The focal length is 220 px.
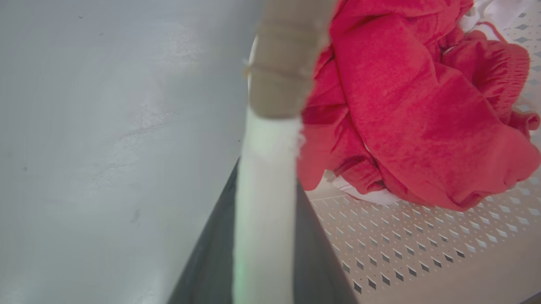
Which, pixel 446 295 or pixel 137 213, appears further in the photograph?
pixel 137 213

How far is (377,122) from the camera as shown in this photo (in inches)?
7.40

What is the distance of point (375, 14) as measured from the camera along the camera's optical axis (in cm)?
15.7

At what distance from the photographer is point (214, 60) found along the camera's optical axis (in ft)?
0.631

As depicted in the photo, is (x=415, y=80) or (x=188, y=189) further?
(x=188, y=189)

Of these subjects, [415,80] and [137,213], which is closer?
[415,80]

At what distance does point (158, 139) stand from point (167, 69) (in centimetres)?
6.7

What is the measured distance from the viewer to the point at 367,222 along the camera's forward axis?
0.222 metres

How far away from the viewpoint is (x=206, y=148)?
0.728 feet

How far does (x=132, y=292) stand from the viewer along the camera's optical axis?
0.287 m

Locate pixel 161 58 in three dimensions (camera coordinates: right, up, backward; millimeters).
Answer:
(-96, 83, -187)

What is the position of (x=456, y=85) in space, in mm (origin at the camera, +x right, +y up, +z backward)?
(154, 55, -174)

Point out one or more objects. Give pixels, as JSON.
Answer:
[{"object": "white handle", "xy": [263, 221]}]

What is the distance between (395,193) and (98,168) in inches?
11.75

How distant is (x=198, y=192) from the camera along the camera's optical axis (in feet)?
0.792

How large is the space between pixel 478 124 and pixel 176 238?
32.2 centimetres

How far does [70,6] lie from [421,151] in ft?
1.042

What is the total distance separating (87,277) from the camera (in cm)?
26.4
